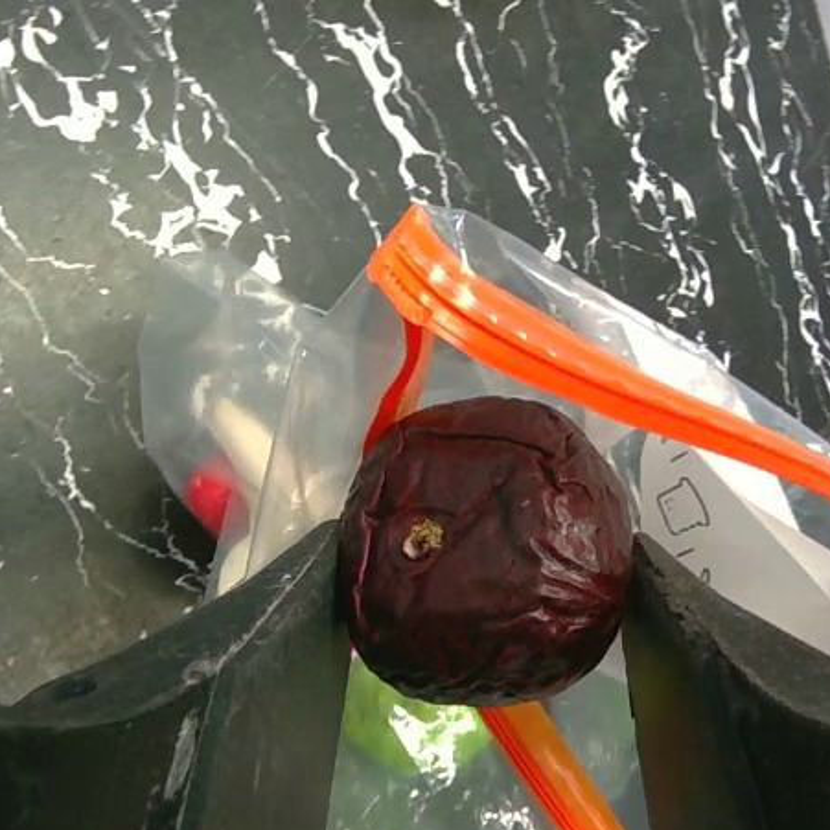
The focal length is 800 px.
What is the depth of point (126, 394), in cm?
28.8
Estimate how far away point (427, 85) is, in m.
0.369
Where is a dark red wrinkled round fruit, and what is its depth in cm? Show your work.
Position in the image: (486, 519)
Edge pixels: (484, 398), (484, 705)
Size in pixels = 705 − 398 = 307 px
True size ≈ 4.7 cm
Depth = focal length × true size ÷ size in pixels = 800 × 4.7 ÷ 307 = 12.2 cm
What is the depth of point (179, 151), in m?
0.300
